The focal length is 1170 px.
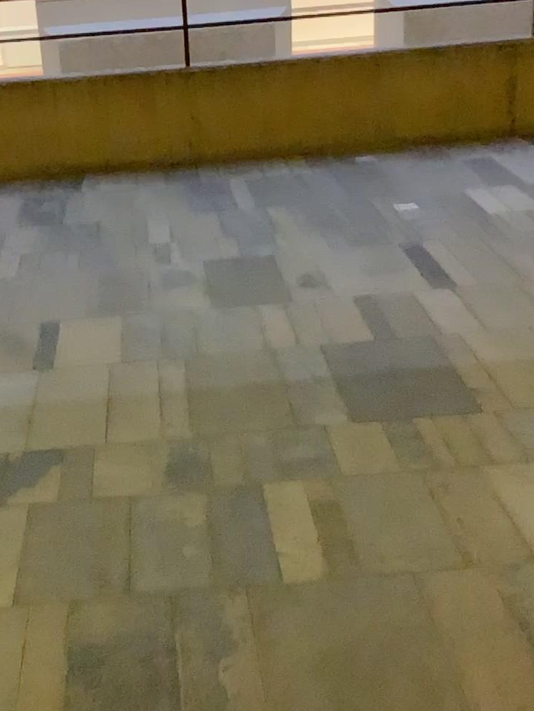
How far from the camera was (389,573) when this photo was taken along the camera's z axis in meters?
2.48

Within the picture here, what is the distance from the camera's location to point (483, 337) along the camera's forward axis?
3735mm

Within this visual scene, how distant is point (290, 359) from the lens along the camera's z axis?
3.64 metres

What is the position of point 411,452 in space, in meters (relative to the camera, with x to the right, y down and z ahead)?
(0.37, 0.25, 3.00)

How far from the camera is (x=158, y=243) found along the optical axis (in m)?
4.95

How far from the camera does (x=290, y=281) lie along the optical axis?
4.35 m

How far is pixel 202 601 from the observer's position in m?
2.41

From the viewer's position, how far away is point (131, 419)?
3.27 m

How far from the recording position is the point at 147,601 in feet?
7.91

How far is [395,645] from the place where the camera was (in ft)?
7.34

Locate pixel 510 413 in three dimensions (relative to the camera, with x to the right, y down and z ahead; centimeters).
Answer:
(65, 16, 319)
